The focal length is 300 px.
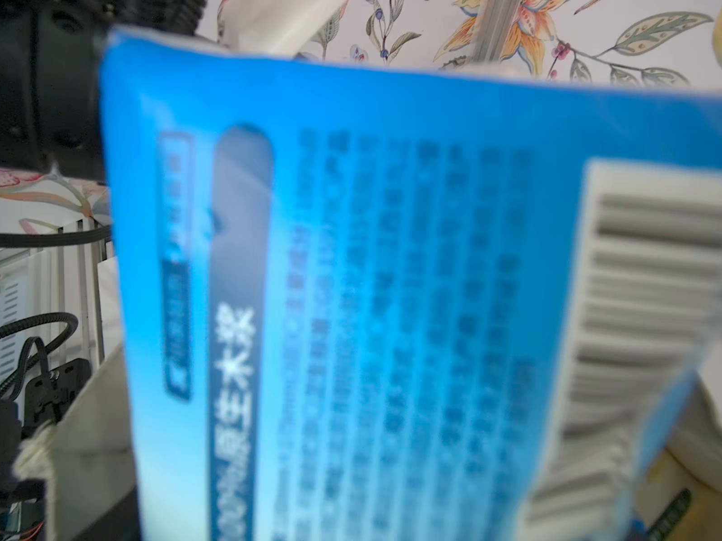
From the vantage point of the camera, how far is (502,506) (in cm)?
5.1

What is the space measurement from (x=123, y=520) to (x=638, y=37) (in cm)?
58.3

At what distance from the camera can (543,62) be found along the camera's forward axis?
1.572ft

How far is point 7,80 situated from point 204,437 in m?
0.096

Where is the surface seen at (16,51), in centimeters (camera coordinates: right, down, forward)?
(-8.5, -5.1, 7.2)

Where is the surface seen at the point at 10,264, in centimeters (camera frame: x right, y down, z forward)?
(-51.9, -0.8, 44.3)

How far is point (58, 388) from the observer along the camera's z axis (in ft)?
1.149

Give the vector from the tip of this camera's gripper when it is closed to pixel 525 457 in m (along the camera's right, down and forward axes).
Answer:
(0.026, -0.020, -0.048)

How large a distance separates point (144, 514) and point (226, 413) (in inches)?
1.20

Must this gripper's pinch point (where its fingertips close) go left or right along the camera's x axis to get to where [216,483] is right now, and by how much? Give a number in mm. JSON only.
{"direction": "left", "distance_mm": 25}

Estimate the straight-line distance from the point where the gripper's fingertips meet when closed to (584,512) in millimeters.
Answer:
59

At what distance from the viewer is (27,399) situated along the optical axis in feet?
1.091

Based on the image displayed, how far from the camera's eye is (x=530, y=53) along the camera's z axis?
491mm

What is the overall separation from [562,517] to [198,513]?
6.2 cm

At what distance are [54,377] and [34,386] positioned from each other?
1.8 centimetres

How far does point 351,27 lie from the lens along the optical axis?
425mm

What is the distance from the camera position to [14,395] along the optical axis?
31.3 centimetres

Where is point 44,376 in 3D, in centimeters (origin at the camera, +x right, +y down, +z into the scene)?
(-36.8, 11.5, 35.3)

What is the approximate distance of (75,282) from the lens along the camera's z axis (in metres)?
0.430

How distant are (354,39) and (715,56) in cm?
42.2

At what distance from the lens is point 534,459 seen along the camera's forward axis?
0.049m
